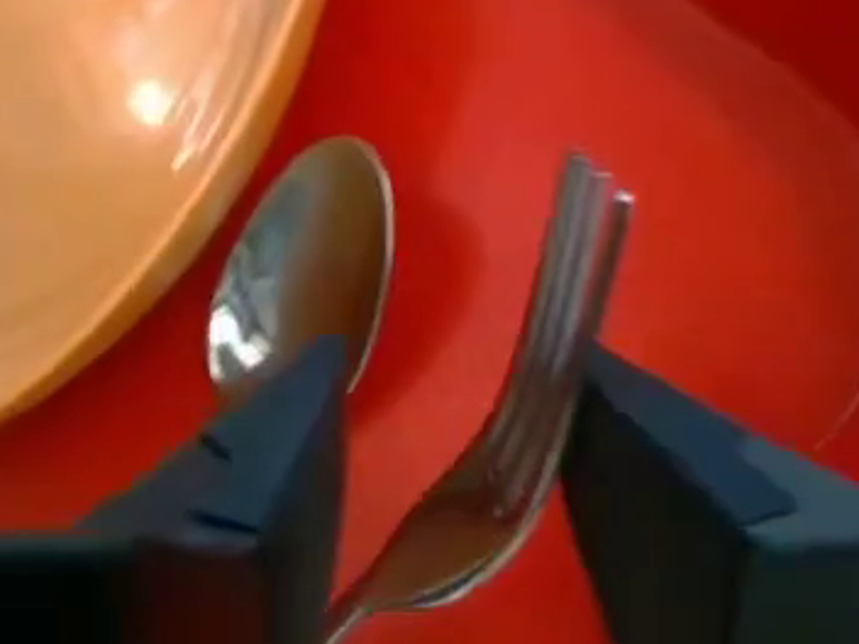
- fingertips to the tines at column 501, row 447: 14 millimetres.
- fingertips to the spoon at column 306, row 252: 50 millimetres.
